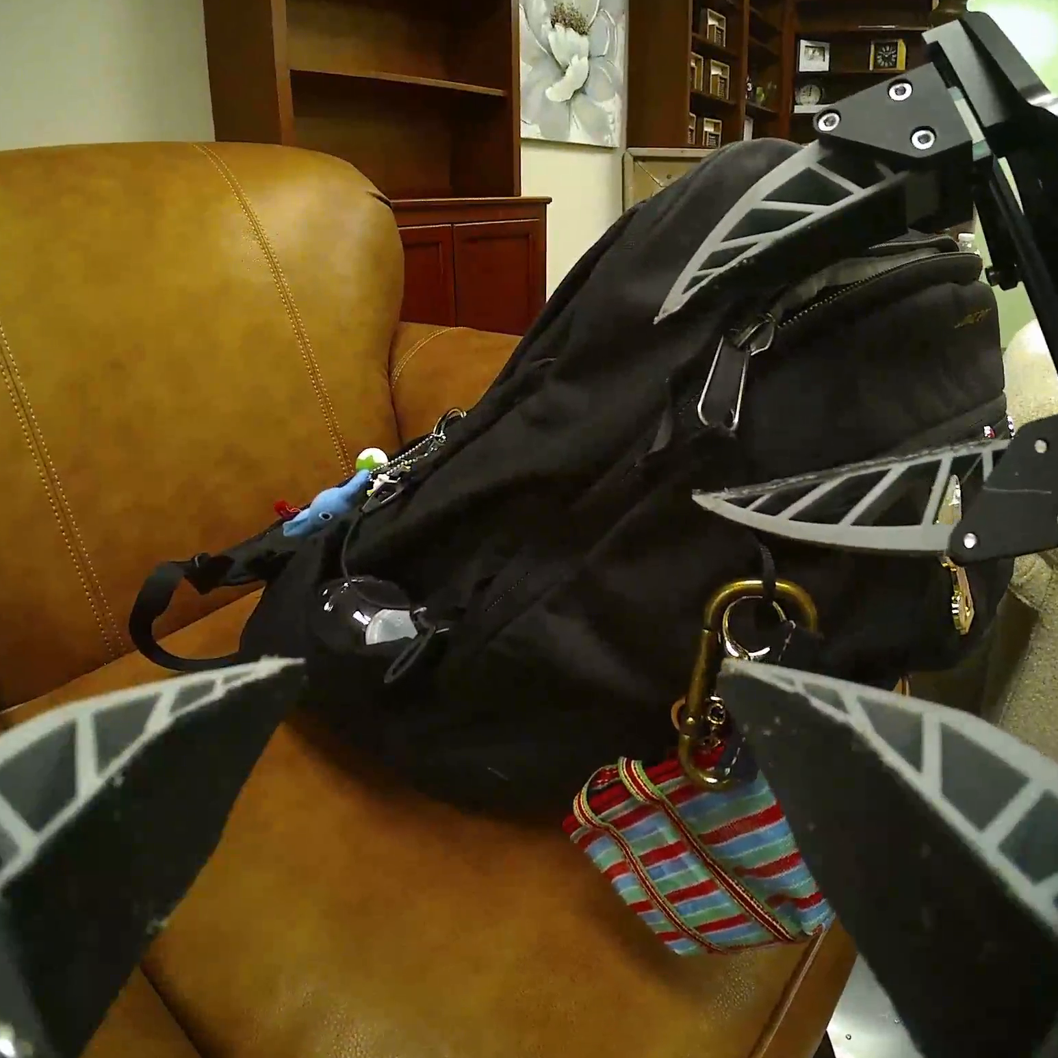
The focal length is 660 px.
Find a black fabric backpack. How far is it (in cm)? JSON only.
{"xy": [543, 532], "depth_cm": 25.1}
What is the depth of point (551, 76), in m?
2.541
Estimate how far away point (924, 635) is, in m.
0.199
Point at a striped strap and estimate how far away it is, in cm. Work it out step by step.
Pixel: (634, 772)
Endpoints: (621, 760), (782, 941)
Size in pixels = √((782 − 621)² + (941 − 760)²) = 242 px
Real size ≈ 8.7 cm
Distance from the camera = focal length × real size ÷ size in pixels = 660 × 8.7 ÷ 242 = 23.7 cm
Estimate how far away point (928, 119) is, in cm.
14.3
